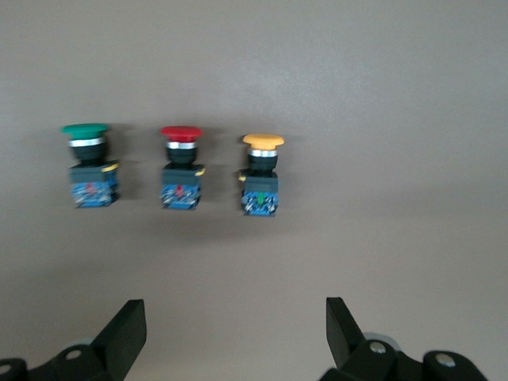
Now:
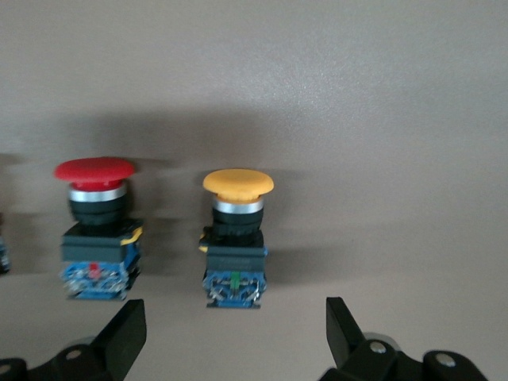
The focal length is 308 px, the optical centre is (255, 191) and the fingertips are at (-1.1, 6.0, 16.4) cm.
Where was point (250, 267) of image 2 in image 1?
[269, 190]
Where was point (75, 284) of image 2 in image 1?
[168, 199]
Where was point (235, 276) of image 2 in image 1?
[261, 195]
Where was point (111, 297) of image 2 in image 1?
[188, 207]
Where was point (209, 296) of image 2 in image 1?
[245, 209]
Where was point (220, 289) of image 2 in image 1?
[251, 204]
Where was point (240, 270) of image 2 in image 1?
[264, 191]
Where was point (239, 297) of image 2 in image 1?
[262, 209]
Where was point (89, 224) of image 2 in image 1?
[177, 162]
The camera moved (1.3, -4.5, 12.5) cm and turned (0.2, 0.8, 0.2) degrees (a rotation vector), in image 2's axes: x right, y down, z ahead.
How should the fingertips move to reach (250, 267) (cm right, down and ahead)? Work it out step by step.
Same point in image 1: (269, 190)
Lens distortion: small
Corrected for the turn = (269, 190) rotated by (-0.2, -0.8, -0.2) degrees = (265, 191)
Disparity in y = 191 - 267 = -76 px
Pixels from centre = 191 - 191 = 0 px
Depth = (focal length × move down - pixels from centre × move ahead) / disparity = (308 × (-4.5) - 0 × 12.5) / (-76) = (-1386 - 0) / (-76) = -1386 / (-76) = 18.2 cm
Right of the camera = (x - centre x) × depth / focal length = (250 - 255) × 18.2 / 308 = -0.3 cm
Down from the camera = (y - centre y) × depth / focal length = (267 - 191) × 18.2 / 308 = 4.5 cm
From the fingertips = (right, down, depth) - fingertips = (-0.3, 4.5, 18.2) - (-1.1, 6.0, 16.4) = (0.8, -1.5, 1.8) cm
Would closing now pinch that exact spot? no
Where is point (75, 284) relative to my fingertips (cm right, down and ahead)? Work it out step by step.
Same point in image 1: (168, 199)
Lens distortion: small
Corrected for the turn = (168, 199) rotated by (-0.2, -0.8, -0.2) degrees = (163, 200)
Disparity in x = 163 - 75 = 88 px
Pixels from centre = 163 - 255 = -92 px
Depth = (focal length × move right - pixels from centre × move ahead) / disparity = (308 × 1.3 - (-92) × 12.5) / 88 = (400.4 - (-1150)) / 88 = 1550.4 / 88 = 17.6 cm
Right of the camera ≈ -10.5 cm
Down from the camera ≈ 5.4 cm
From the fingertips = (right, down, depth) - fingertips = (-10.5, 5.4, 17.6) - (-1.1, 6.0, 16.4) = (-9.4, -0.6, 1.2) cm
Would closing now pinch that exact spot? no
